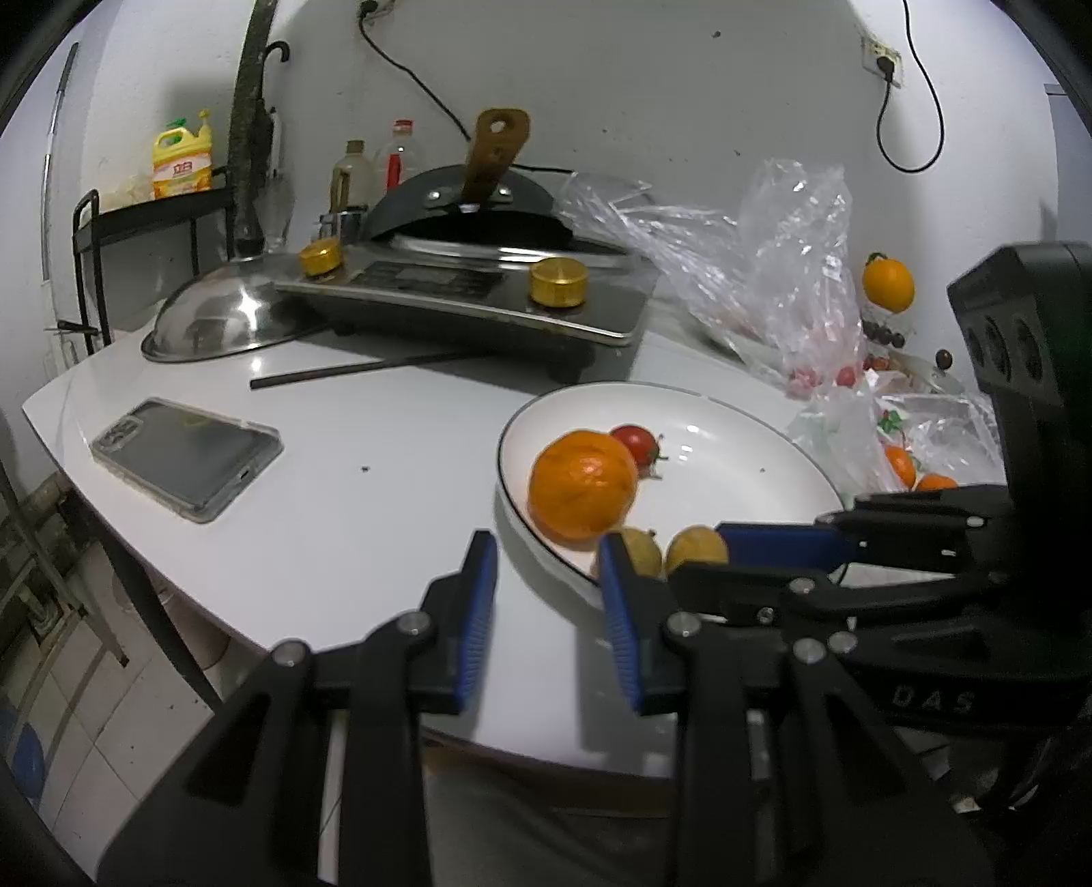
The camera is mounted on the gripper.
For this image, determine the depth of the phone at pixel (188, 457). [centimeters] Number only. 17.6
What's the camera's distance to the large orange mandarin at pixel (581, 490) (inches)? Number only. 6.0
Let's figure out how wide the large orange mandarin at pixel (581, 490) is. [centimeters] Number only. 4.1
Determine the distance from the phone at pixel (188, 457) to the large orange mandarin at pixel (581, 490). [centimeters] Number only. 22.0
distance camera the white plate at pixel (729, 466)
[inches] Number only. 9.3
